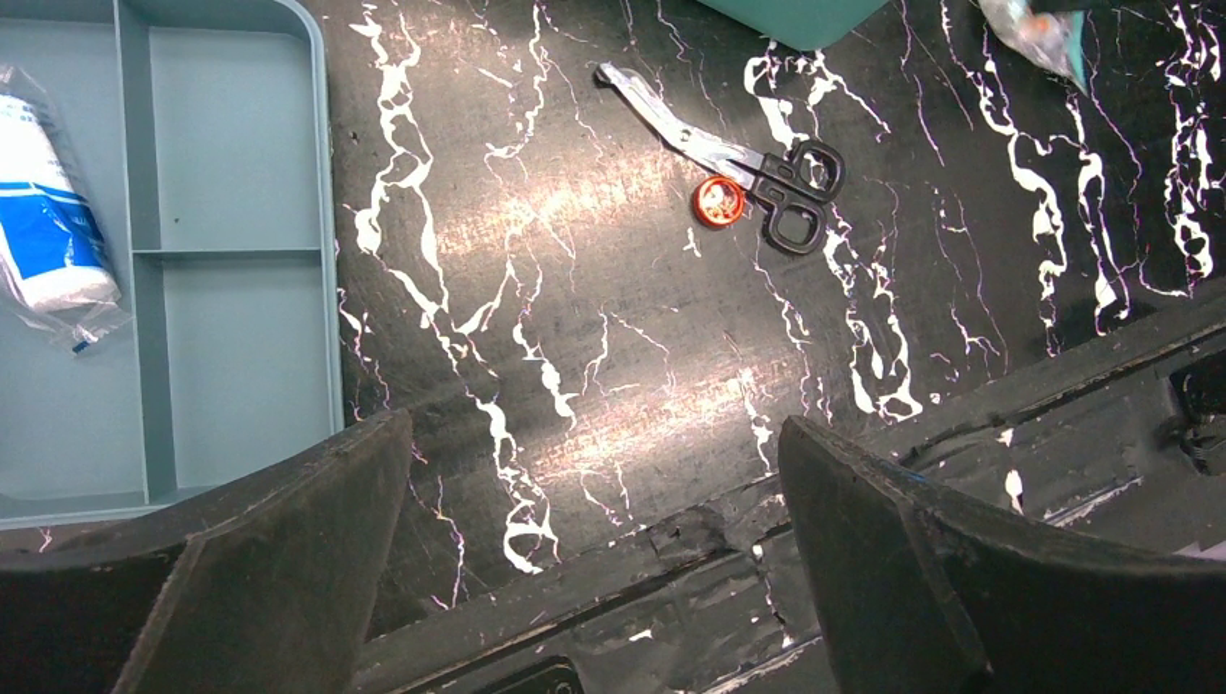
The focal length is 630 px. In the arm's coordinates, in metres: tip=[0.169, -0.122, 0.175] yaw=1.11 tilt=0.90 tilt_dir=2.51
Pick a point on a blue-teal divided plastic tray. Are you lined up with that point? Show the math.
Blue-teal divided plastic tray: at (185, 83)
Spot straight below the gripper: (526, 389)
Gap right in the image ≈ -0.153 m
Gap up in the image ≈ 0.137 m
Image right, in the arm's axes = (cos(yaw), sin(yaw)) = (cos(1.11), sin(1.11)) = (0.445, 0.896)
Image up, in the arm's axes = (-sin(yaw), cos(yaw)) = (-0.896, 0.445)
Move = gap right × image right + gap up × image up = -0.153 × (0.445, 0.896) + 0.137 × (-0.896, 0.445) = (-0.191, -0.076) m
New position = tip + move = (0.169, -0.122) + (-0.191, -0.076) = (-0.022, -0.198) m
Distance to move = √((-0.191)² + (-0.076)²) = 0.206 m
Lined up (within 0.02 m)? 0.206 ≥ 0.02, so no
